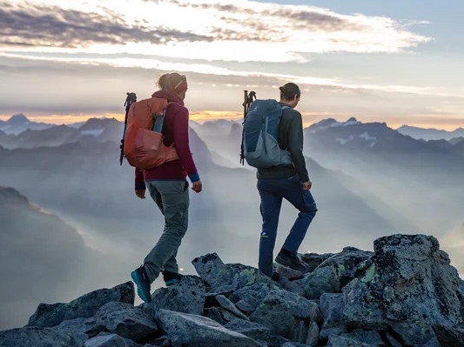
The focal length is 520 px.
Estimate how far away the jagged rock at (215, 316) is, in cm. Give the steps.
Endpoints: (204, 308), (228, 321)
Real size ≈ 41.5 cm
Apparent size = √((228 - 204)² + (321 - 308)²) = 27 px
Depth = focal length × real size / apparent size = 520 × 41.5 / 27 = 799.3 cm
